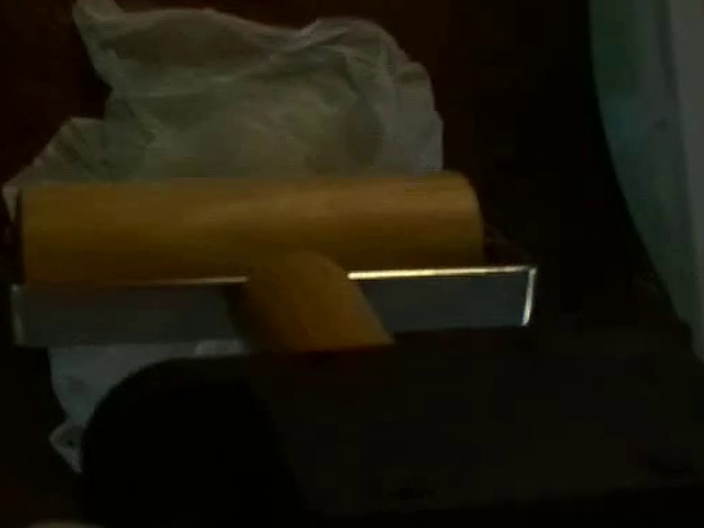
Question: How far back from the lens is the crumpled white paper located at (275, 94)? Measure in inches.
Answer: About 10.8 in

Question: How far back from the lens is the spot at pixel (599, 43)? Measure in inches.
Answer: About 11.9 in

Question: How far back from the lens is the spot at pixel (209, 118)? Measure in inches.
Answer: About 10.6 in

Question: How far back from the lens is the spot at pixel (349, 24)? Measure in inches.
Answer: About 11.1 in

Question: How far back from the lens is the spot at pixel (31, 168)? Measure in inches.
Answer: About 10.4 in

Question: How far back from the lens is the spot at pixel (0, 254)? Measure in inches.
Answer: About 10.5 in

